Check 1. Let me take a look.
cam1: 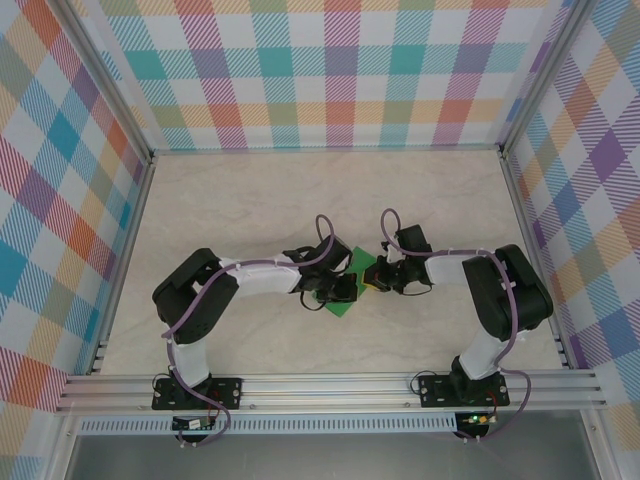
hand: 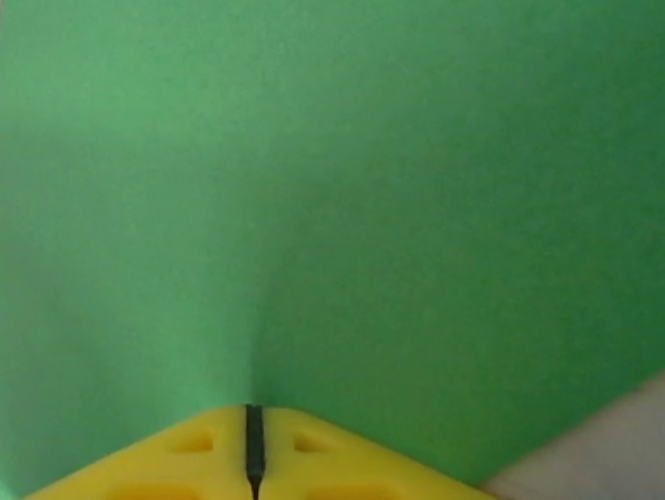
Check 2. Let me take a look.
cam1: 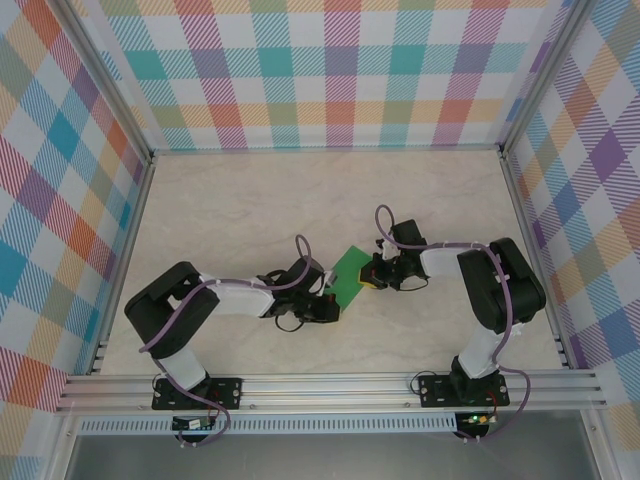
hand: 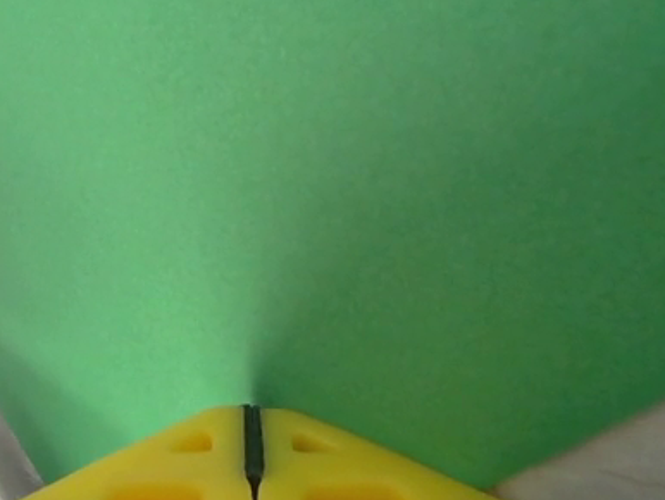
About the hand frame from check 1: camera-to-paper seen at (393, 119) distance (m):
0.064
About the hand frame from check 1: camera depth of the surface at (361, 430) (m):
0.084
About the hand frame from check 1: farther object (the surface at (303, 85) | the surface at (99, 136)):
surface at (99, 136)
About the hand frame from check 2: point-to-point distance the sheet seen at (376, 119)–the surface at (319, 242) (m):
0.016
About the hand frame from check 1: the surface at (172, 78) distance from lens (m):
0.082
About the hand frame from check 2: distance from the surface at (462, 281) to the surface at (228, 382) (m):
0.045
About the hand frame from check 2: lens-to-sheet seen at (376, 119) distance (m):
0.063
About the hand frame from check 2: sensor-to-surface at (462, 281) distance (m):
0.064
